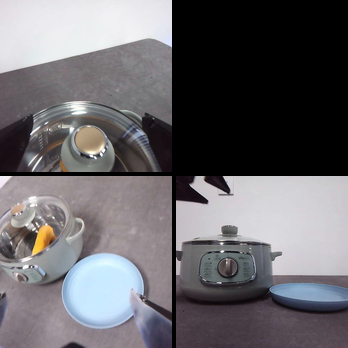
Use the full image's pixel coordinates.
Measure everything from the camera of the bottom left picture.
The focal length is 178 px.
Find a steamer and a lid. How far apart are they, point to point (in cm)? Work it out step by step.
Steamer: pixel (55, 259), depth: about 43.8 cm
Lid: pixel (52, 212), depth: about 53.5 cm
Difference in the image plane: about 14.4 cm
Depth difference = 53.5 - 43.8 = 9.7 cm
Straight-line distance = sqrt(difference in the image plane^2 + depth difference^2) = sqrt(14.4^2 + 9.7^2) = 17.4 cm
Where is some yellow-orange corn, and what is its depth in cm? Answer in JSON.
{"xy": [42, 239], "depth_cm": 50.9}
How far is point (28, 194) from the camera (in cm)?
83.1
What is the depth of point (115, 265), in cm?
47.0
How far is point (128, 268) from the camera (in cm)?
44.8
